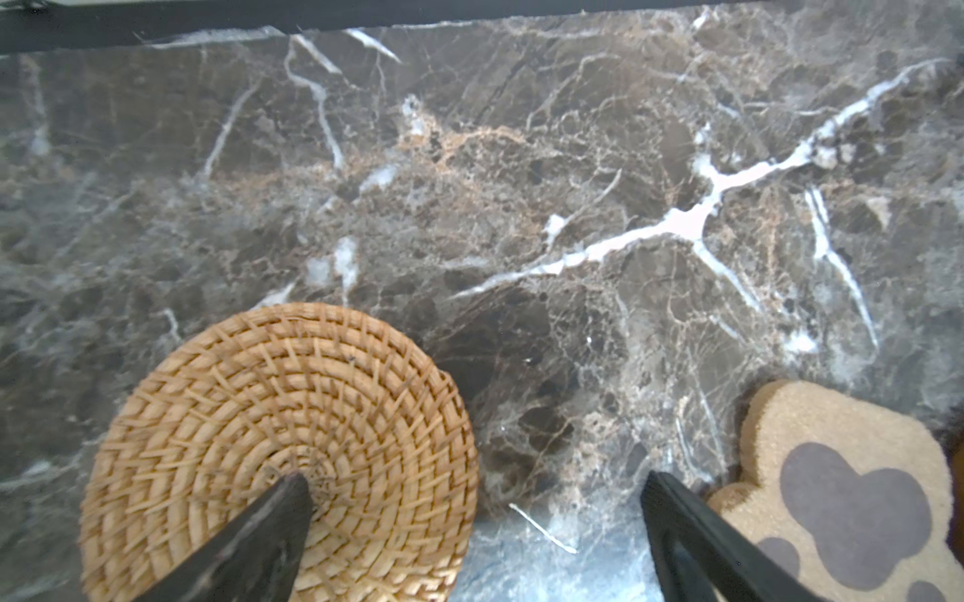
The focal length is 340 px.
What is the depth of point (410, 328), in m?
0.115
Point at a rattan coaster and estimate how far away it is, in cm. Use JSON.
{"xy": [303, 387], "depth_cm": 10.2}
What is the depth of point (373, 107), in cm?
12.4
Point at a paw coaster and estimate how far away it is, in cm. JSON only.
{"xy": [841, 502], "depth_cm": 12.5}
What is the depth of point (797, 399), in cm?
12.8
